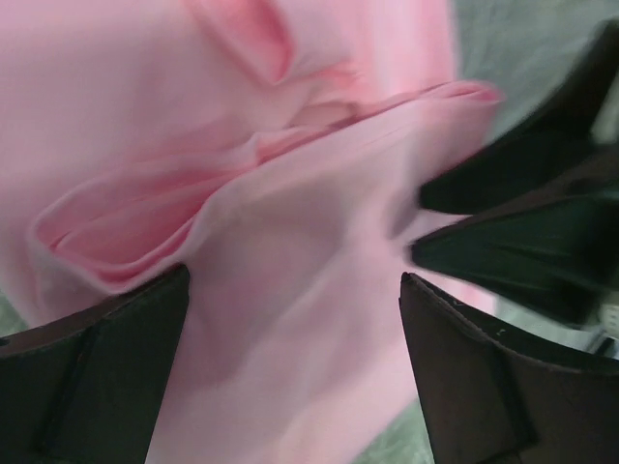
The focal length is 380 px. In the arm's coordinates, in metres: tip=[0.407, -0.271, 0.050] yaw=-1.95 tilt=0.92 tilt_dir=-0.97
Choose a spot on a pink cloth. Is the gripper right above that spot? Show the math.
Pink cloth: pixel (252, 142)
Where the gripper would land: (262, 266)
Error right in the picture ≈ -0.004 m
Error up in the picture ≈ 0.053 m
Picture right, in the arm's axes = (cos(yaw), sin(yaw)) = (cos(-1.95), sin(-1.95)) = (-0.370, -0.929)
Picture up, in the arm's axes = (-sin(yaw), cos(yaw)) = (0.929, -0.370)
Move = error right * picture right + error up * picture up = -0.004 * (-0.370, -0.929) + 0.053 * (0.929, -0.370) = (0.051, -0.016) m
Goal = tip + move = (0.407, -0.271) + (0.051, -0.016) = (0.458, -0.287) m
Distance to move = sqrt(0.051^2 + (-0.016)^2) = 0.053 m
Lined up (within 0.02 m)? 0.053 >= 0.02, so no
